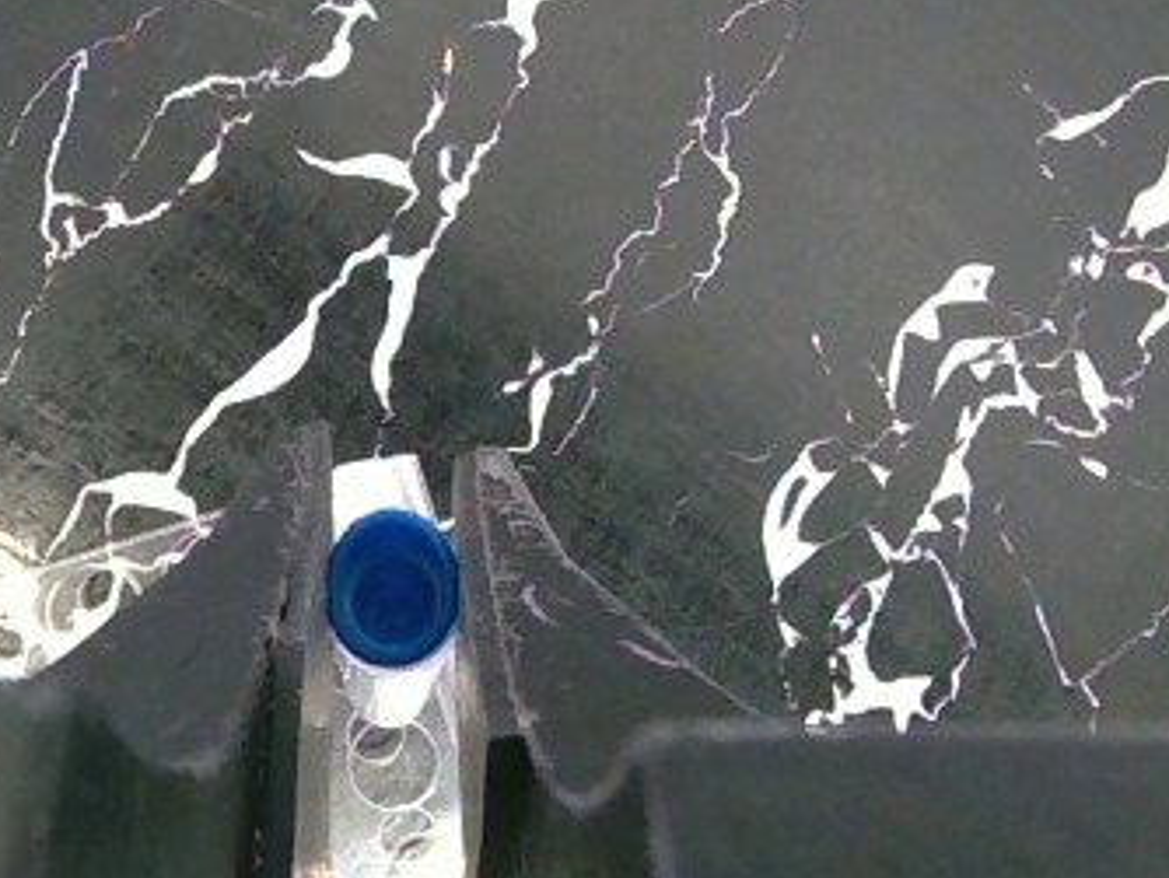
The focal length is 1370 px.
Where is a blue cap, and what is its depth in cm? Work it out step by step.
Location: (393, 571)
Endpoints: (392, 512), (392, 666)
Apparent size = 666 − 512 = 154 px
True size ≈ 1.4 cm
Distance = focal length × true size ÷ apparent size = 1370 × 1.4 ÷ 154 = 12.5 cm
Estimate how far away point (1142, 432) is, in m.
0.278
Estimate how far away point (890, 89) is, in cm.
28.1
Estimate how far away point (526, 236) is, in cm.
26.7
